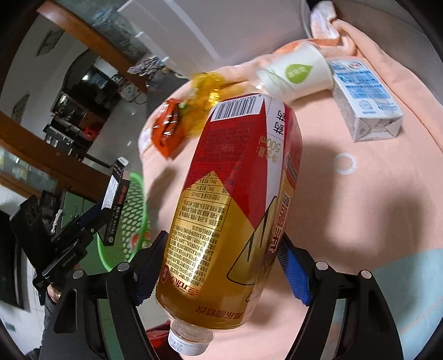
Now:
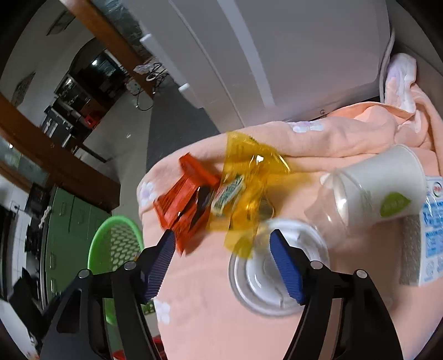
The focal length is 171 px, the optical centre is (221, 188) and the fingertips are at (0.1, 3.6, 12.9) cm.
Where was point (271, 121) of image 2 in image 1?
[220, 68]
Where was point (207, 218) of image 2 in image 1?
[184, 127]
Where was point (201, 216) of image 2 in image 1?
[179, 125]
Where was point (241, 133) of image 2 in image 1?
[199, 74]
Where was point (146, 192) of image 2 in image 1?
[145, 137]
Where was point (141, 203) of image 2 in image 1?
[142, 147]
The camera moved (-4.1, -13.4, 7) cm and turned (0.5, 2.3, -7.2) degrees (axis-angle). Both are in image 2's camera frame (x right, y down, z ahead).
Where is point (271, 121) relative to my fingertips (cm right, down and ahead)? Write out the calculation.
Same point in image 1: (220, 68)
Lens distortion: too large to triangulate
Estimated depth ≈ 17.7 cm
Right of the camera ≈ 5.7 cm
Down from the camera ≈ -7.5 cm
Offset = (right, down, depth) − fingertips = (5.7, -7.5, 17.7) − (0.1, 3.6, 12.9) = (5.6, -11.1, 4.8) cm
Between the fingers? no
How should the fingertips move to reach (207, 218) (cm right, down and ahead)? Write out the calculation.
Same point in image 1: (184, 127)
Lens distortion: too large to triangulate
Estimated depth ≈ 18.0 cm
Right of the camera = (x − centre x) × depth / focal length = (207 − 221) × 18.0 / 171 = -1.5 cm
Down from the camera = (y − centre y) × depth / focal length = (218 − 188) × 18.0 / 171 = 3.2 cm
Offset = (right, down, depth) − fingertips = (-1.5, 3.2, 18.0) − (0.1, 3.6, 12.9) = (-1.6, -0.4, 5.1) cm
Between the fingers? no
